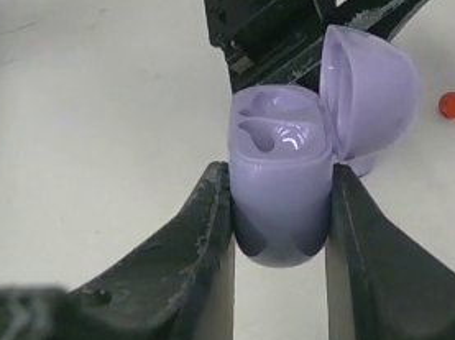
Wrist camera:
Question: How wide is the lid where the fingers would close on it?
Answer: I'd estimate 2.0 cm.

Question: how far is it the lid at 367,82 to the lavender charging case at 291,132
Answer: 1.7 cm

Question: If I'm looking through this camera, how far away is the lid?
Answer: Looks like 11.8 cm.

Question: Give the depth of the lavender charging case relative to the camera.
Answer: 12.3 cm, roughly.

